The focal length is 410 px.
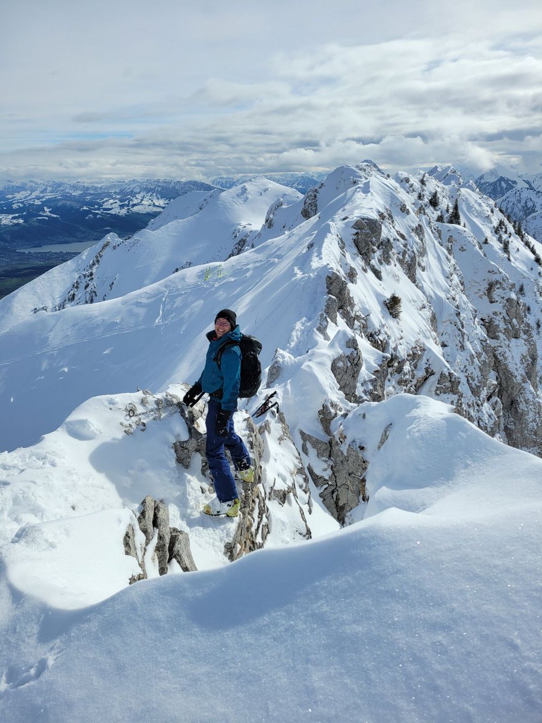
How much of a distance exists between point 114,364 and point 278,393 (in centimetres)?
1419

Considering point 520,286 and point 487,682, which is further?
point 520,286

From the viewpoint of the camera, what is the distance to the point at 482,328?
4434 cm

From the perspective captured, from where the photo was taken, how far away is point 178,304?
29.7 m

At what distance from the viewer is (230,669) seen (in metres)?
2.88

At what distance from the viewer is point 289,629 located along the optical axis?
3008mm

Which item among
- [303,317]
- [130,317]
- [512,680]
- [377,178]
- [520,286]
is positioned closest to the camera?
[512,680]

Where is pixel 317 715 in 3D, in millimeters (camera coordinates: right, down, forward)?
(280, 2148, 2492)

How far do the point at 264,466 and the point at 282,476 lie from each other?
697 millimetres

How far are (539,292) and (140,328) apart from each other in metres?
59.6

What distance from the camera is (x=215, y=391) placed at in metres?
6.88

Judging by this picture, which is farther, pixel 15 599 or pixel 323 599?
pixel 15 599

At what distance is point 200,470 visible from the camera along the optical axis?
7.70 m

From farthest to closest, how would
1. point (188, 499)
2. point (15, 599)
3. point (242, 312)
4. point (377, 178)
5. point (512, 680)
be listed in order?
point (377, 178) > point (242, 312) > point (188, 499) > point (15, 599) > point (512, 680)

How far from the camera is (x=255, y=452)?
359 inches

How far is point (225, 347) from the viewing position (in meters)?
6.60

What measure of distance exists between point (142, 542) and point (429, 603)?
406 centimetres

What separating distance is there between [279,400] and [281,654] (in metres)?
10.7

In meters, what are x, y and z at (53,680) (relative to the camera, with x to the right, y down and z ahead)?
(-1.60, 2.34, 3.02)

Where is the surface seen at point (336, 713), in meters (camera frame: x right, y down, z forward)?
(0.40, 2.12, 2.47)

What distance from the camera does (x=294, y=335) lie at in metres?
19.1

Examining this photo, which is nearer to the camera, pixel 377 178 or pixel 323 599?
pixel 323 599

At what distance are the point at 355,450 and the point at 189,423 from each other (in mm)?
5932
